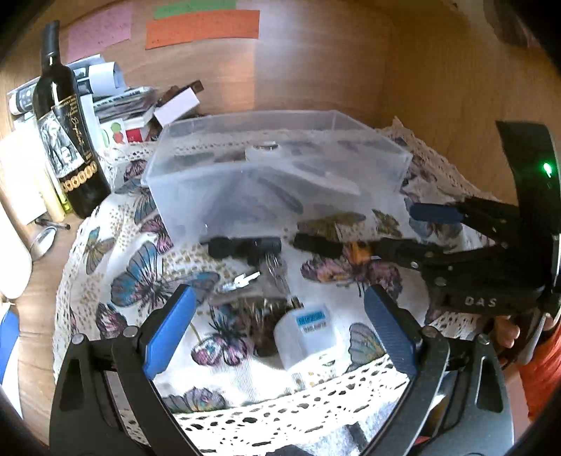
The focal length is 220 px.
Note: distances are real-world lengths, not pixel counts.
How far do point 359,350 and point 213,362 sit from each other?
97mm

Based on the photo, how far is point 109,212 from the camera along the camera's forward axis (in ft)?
0.650

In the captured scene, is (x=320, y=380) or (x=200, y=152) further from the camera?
(x=200, y=152)

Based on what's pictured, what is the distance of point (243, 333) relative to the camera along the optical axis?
13.0cm

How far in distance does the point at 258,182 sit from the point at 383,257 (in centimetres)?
11.2

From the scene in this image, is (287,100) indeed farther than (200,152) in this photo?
Yes

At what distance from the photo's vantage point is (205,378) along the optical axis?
4.06 inches

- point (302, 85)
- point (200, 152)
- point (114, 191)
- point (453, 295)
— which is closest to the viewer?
point (453, 295)

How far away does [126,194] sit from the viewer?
0.715 ft

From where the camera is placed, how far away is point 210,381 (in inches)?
4.02

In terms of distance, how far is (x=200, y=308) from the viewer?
141mm

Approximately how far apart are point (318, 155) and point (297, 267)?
9.1 cm

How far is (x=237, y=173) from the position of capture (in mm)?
147

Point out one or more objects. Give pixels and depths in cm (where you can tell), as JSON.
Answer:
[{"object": "small round mirror", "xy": [44, 240]}, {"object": "clear plastic box", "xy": [245, 182]}, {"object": "white charger block", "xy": [305, 333], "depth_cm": 10.0}, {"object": "dark wine bottle", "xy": [67, 140]}]

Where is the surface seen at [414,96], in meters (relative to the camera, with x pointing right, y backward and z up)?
(0.285, -0.331, 0.276)

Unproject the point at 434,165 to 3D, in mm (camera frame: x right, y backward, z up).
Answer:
(309, -340, 124)

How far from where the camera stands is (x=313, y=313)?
10.8 cm

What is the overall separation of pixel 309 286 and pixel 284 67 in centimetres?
39.7
